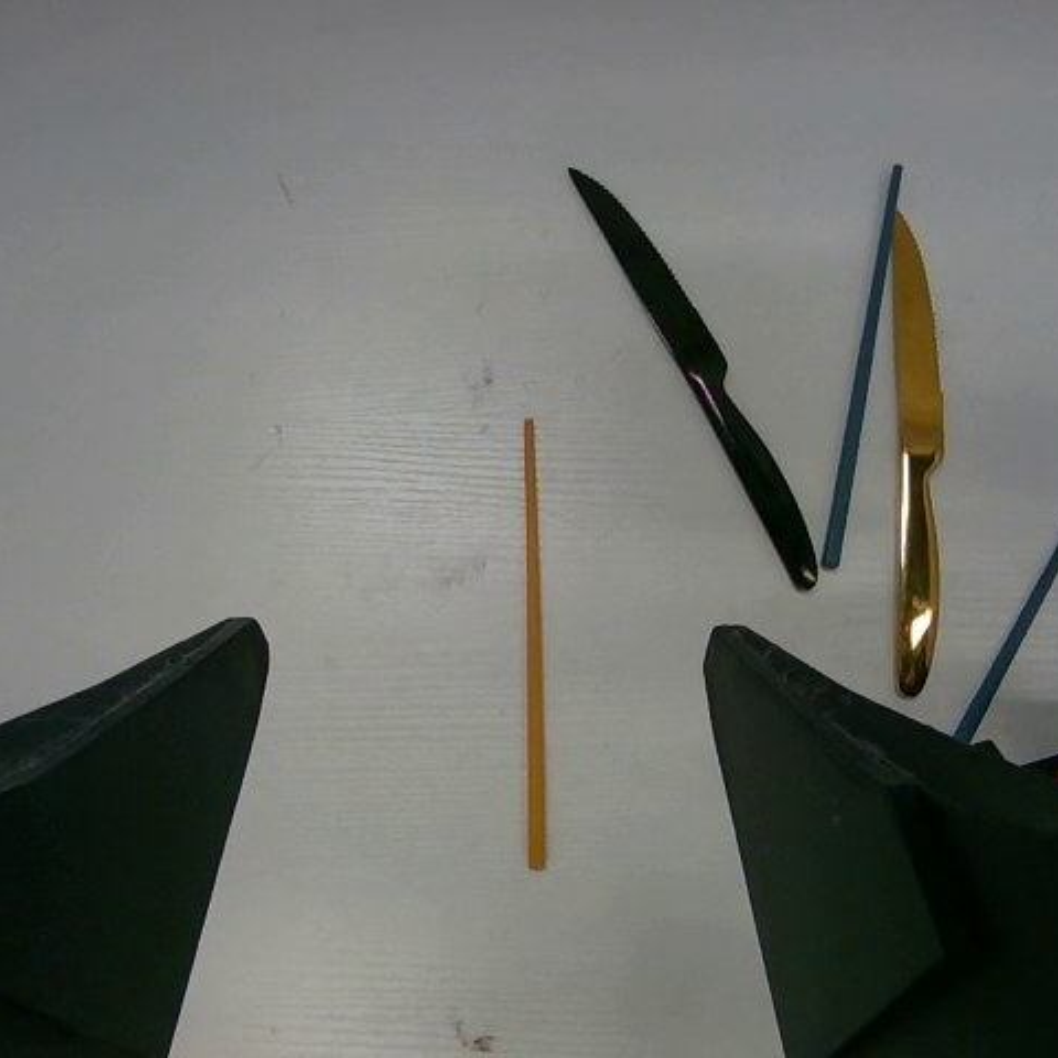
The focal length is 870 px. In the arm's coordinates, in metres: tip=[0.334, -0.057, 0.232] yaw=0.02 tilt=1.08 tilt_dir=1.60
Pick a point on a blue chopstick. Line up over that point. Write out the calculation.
Blue chopstick: at (893, 186)
Where the gripper would land: (507, 683)
Error right in the picture ≈ 0.174 m
Error up in the picture ≈ 0.224 m
Picture right, in the arm's axes = (cos(yaw), sin(yaw)) = (cos(0.02), sin(0.02)) = (1.000, 0.020)
Picture up, in the arm's axes = (-sin(yaw), cos(yaw)) = (-0.020, 1.000)
Move = error right * picture right + error up * picture up = 0.174 * (1.000, 0.020) + 0.224 * (-0.020, 1.000) = (0.170, 0.227) m
Goal = tip + move = (0.334, -0.057) + (0.170, 0.227) = (0.504, 0.170) m
Distance to move = sqrt(0.170^2 + 0.227^2) = 0.284 m
Already lined up (within 0.02 m)? 0.284 >= 0.02, so no
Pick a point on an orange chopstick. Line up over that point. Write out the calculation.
Orange chopstick: at (532, 479)
Where the gripper would land: (507, 683)
Error right in the picture ≈ 0.011 m
Error up in the picture ≈ 0.087 m
Picture right, in the arm's axes = (cos(yaw), sin(yaw)) = (cos(0.02), sin(0.02)) = (1.000, 0.020)
Picture up, in the arm's axes = (-sin(yaw), cos(yaw)) = (-0.020, 1.000)
Move = error right * picture right + error up * picture up = 0.011 * (1.000, 0.020) + 0.087 * (-0.020, 1.000) = (0.009, 0.087) m
Goal = tip + move = (0.334, -0.057) + (0.009, 0.087) = (0.343, 0.030) m
Distance to move = sqrt(0.009^2 + 0.087^2) = 0.087 m
Already lined up (within 0.02 m)? 0.087 >= 0.02, so no
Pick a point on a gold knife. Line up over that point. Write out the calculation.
Gold knife: at (913, 320)
Where the gripper would land: (507, 683)
Error right in the picture ≈ 0.178 m
Error up in the picture ≈ 0.158 m
Picture right, in the arm's axes = (cos(yaw), sin(yaw)) = (cos(0.02), sin(0.02)) = (1.000, 0.020)
Picture up, in the arm's axes = (-sin(yaw), cos(yaw)) = (-0.020, 1.000)
Move = error right * picture right + error up * picture up = 0.178 * (1.000, 0.020) + 0.158 * (-0.020, 1.000) = (0.175, 0.162) m
Goal = tip + move = (0.334, -0.057) + (0.175, 0.162) = (0.509, 0.105) m
Distance to move = sqrt(0.175^2 + 0.162^2) = 0.238 m
Already lined up (within 0.02 m)? 0.238 >= 0.02, so no
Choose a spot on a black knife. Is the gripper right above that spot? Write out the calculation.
Black knife: at (673, 314)
Where the gripper would land: (507, 683)
Error right in the picture ≈ 0.072 m
Error up in the picture ≈ 0.161 m
Picture right, in the arm's axes = (cos(yaw), sin(yaw)) = (cos(0.02), sin(0.02)) = (1.000, 0.020)
Picture up, in the arm's axes = (-sin(yaw), cos(yaw)) = (-0.020, 1.000)
Move = error right * picture right + error up * picture up = 0.072 * (1.000, 0.020) + 0.161 * (-0.020, 1.000) = (0.069, 0.162) m
Goal = tip + move = (0.334, -0.057) + (0.069, 0.162) = (0.403, 0.105) m
Distance to move = sqrt(0.069^2 + 0.162^2) = 0.176 m
Lined up (within 0.02 m)? 0.176 >= 0.02, so no
